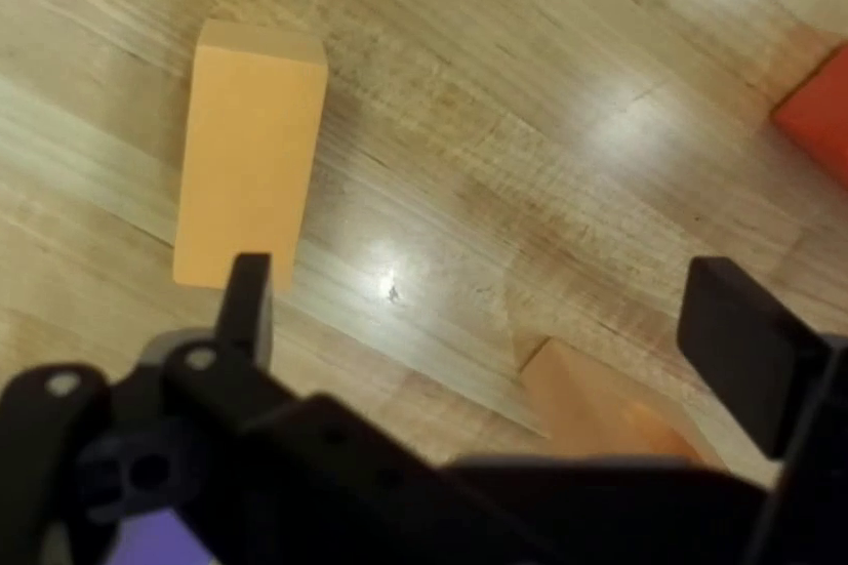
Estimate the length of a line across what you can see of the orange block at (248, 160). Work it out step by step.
Actual span ≈ 3.6 cm
Edges: (184, 150), (310, 171)
Apparent span = √((310 - 184)² + (171 - 150)²) = 128 px
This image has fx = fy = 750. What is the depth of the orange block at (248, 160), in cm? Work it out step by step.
Depth = focal length · actual span / apparent span = 750 · 3.6 / 128 = 21.1 cm
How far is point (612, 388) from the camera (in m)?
0.294
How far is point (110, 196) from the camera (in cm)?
25.3
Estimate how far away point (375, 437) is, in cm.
8.9
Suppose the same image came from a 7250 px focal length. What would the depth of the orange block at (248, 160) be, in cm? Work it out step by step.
Depth = focal length · actual span / apparent span = 7250 · 3.6 / 128 = 203.9 cm
